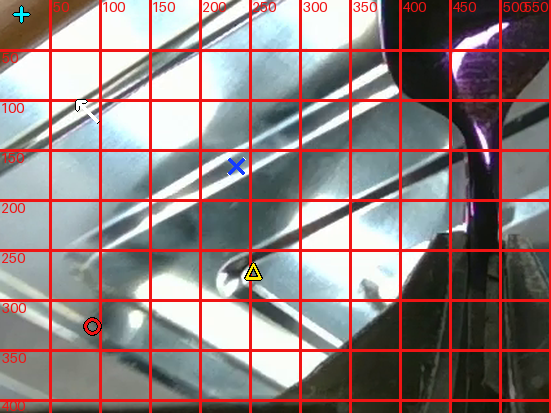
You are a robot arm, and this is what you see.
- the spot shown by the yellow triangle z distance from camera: 19.2 cm
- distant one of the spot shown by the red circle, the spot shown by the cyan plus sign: The spot shown by the red circle
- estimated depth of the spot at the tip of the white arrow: 15.5 cm
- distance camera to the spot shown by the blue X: 16.7 cm
